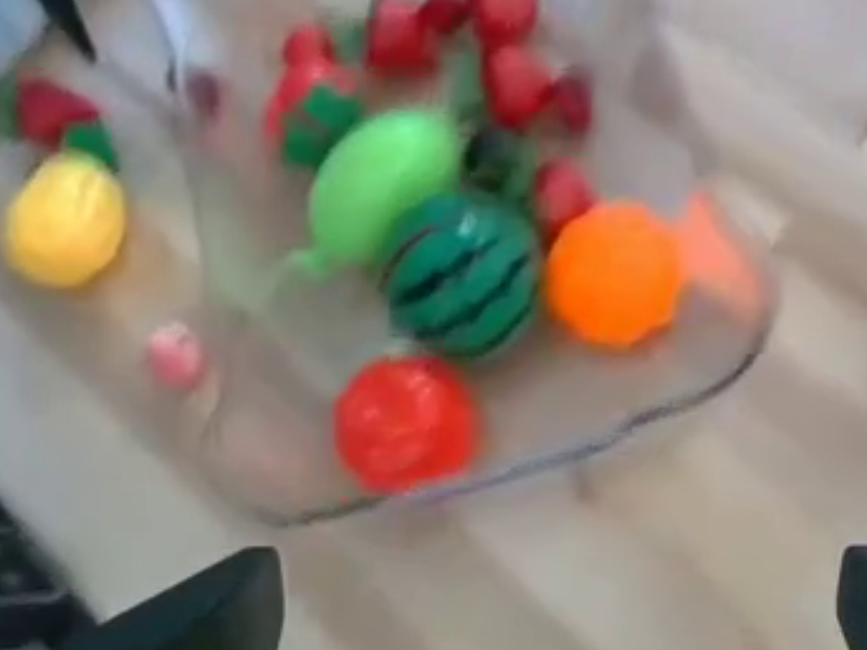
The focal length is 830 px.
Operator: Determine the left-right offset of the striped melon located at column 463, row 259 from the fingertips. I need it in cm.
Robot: left: 2.6 cm
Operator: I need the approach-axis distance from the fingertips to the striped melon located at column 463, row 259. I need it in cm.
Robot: roughly 19.4 cm
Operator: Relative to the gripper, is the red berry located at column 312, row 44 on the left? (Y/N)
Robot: Y
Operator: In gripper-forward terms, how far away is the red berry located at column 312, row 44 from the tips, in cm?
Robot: roughly 30.5 cm
